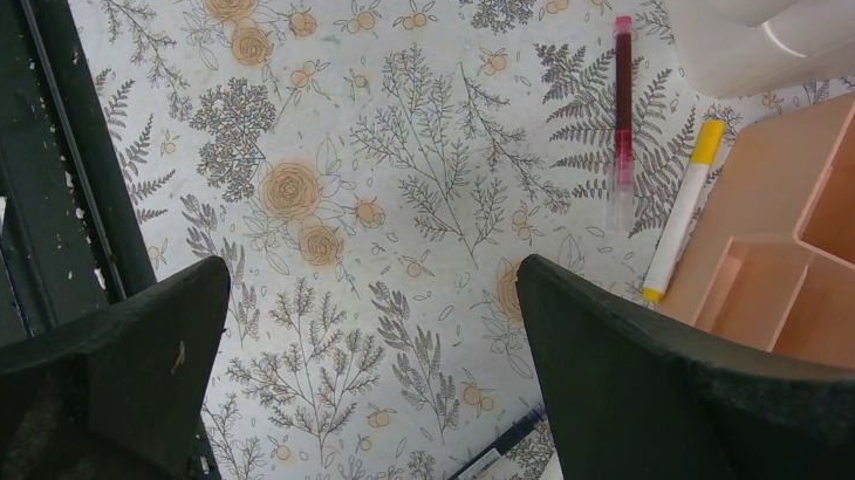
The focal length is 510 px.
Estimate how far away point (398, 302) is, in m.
0.334
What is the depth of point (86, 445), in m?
0.077
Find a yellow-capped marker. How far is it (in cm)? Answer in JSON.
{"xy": [710, 139], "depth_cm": 32.0}
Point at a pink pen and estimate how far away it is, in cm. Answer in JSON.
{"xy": [623, 192], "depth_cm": 32.6}
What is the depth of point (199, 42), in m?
0.355
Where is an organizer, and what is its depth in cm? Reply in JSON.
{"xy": [768, 283], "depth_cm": 27.5}
